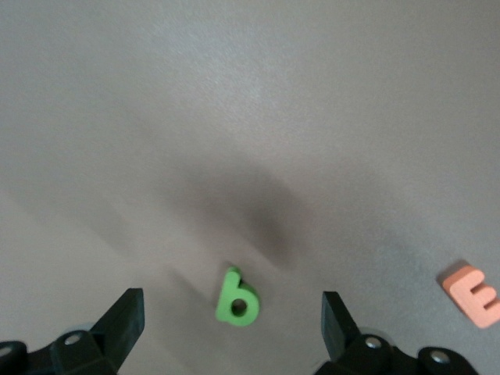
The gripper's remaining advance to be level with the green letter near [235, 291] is 16 millimeters.
